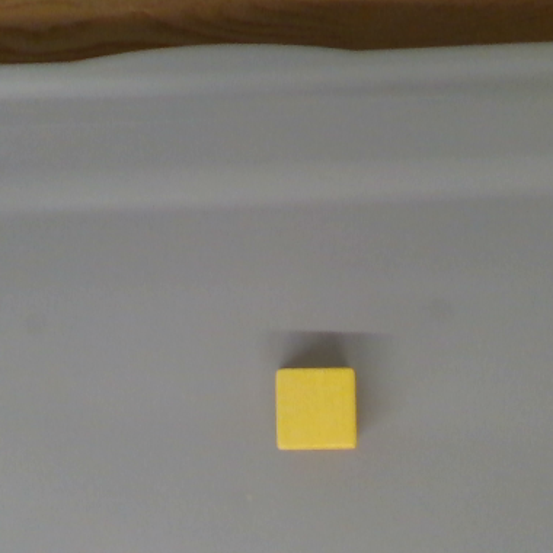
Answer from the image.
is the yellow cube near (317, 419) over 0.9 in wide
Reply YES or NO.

YES

